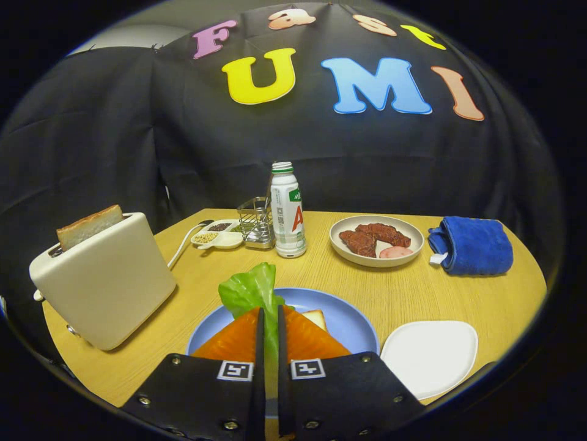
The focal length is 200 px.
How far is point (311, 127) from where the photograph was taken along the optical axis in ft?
2.127

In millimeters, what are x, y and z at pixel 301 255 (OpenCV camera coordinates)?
(18, 82, 402)

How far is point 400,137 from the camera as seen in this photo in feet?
1.863

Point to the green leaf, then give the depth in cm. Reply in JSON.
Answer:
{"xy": [252, 291], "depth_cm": 15.1}

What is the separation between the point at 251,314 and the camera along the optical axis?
121 mm

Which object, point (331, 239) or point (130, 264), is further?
point (331, 239)

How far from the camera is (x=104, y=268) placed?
0.151 m

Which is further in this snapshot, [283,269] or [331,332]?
[283,269]

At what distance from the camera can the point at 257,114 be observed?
67.3cm

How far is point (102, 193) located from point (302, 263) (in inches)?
35.90

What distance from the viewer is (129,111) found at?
0.601 metres

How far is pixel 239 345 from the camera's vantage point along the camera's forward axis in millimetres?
82

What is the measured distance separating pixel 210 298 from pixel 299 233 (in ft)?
0.688

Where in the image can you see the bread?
(316,318)

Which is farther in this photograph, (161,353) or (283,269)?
(283,269)

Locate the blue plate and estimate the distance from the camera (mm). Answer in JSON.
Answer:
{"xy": [343, 318], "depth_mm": 205}

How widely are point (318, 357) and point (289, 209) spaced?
0.974 feet

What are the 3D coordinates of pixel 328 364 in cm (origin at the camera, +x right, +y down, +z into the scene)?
(1.7, 6.7, 6.1)

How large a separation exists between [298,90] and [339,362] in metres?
0.828

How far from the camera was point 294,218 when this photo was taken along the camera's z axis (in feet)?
1.192
